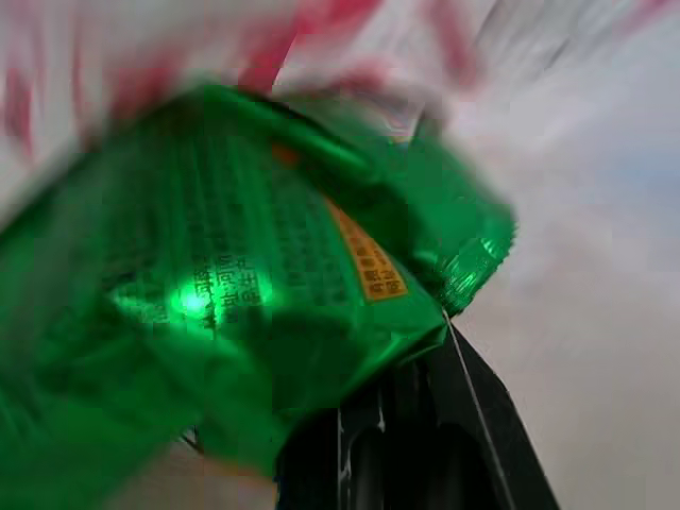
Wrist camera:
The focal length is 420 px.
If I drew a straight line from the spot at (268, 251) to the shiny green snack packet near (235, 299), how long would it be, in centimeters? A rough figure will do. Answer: ~1 cm
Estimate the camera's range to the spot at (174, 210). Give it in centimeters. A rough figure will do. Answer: ~7 cm
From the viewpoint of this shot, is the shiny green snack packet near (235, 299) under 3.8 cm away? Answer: No
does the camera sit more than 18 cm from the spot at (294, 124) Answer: No
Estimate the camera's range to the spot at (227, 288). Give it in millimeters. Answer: ~60 mm
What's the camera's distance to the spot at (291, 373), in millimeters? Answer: ~60 mm
